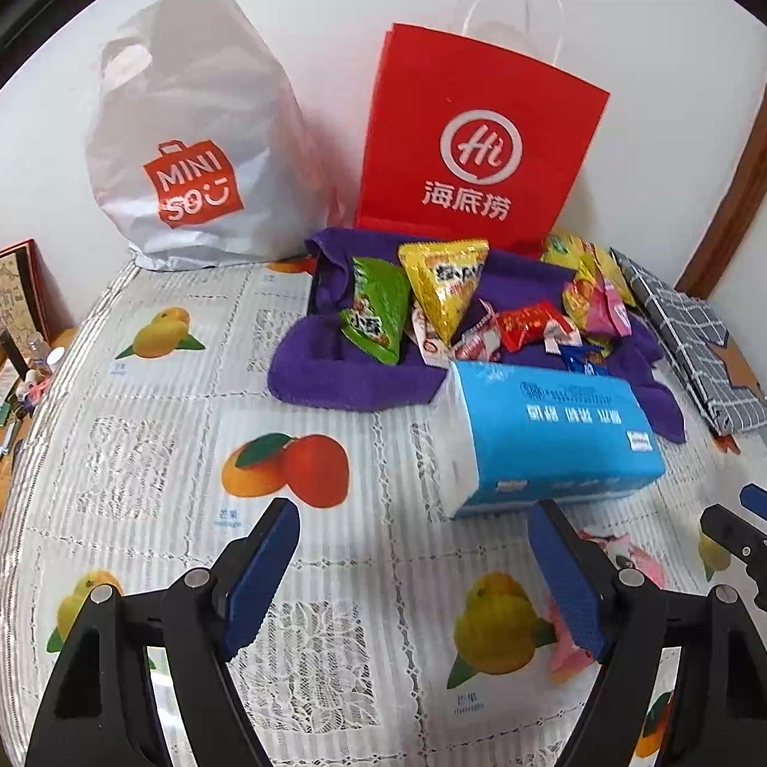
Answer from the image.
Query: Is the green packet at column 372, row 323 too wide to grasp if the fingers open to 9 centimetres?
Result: no
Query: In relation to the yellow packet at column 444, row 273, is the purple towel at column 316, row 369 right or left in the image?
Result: left
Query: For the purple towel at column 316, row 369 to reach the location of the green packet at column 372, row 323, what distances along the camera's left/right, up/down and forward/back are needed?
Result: 3.1 centimetres right, 3.9 centimetres up, 4.2 centimetres forward
